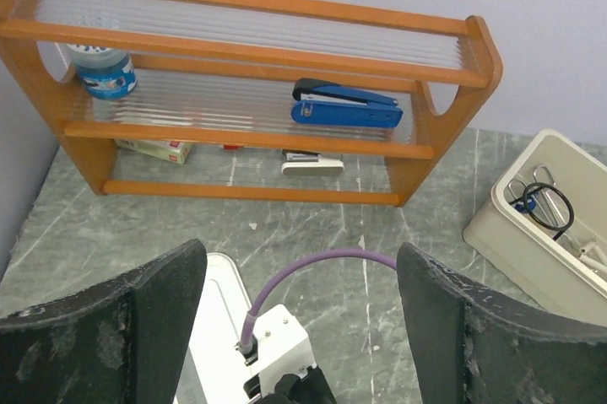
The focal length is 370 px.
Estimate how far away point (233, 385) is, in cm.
45.7
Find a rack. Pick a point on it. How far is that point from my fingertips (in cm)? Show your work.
Where the fingertips would meet: at (300, 246), depth ≈ 14.9 cm
Rack: at (223, 51), depth ≈ 35.7 cm
Ahead = object depth - fingertip depth = 35.7 - 14.9 = 20.8 cm
Right of the fingertips ≈ -8.5 cm
Down from the fingertips ≈ -16.7 cm
Straight-line distance = √(ahead² + right² + down²) = √(20.8² + (-8.5)² + (-16.7)²) = 28.0 cm
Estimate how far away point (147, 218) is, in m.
0.558
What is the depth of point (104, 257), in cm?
51.8
